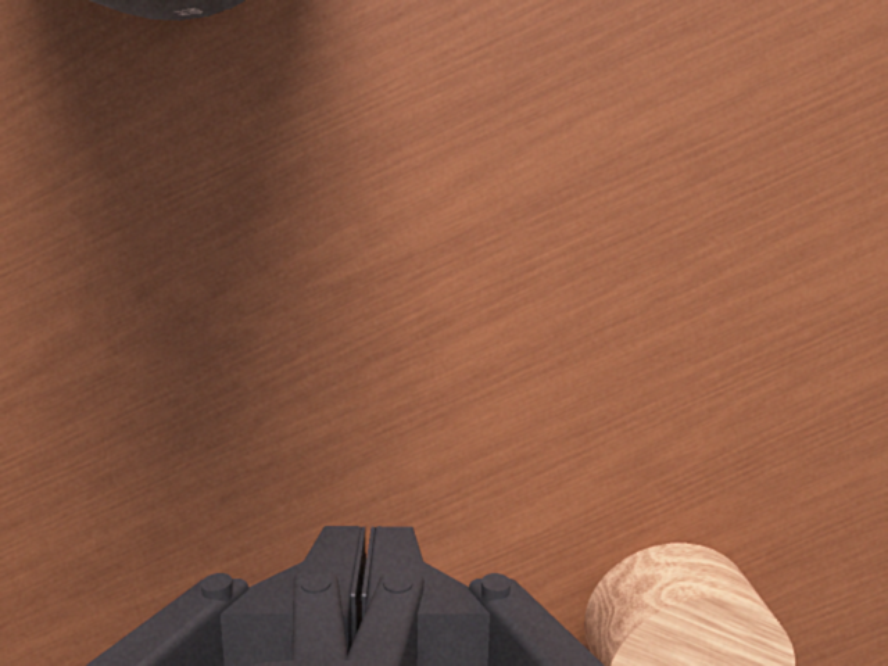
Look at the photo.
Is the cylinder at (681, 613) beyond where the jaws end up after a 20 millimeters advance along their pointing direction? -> Yes
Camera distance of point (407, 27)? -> 160 millimeters
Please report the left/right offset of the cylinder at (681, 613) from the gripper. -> 73 millimeters right
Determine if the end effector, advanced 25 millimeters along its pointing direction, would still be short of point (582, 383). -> Yes
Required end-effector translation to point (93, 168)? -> 64 millimeters left, then 69 millimeters up, then 52 millimeters forward
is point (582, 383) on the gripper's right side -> Yes
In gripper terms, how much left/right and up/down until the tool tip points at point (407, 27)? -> 7 millimeters right, then 99 millimeters up
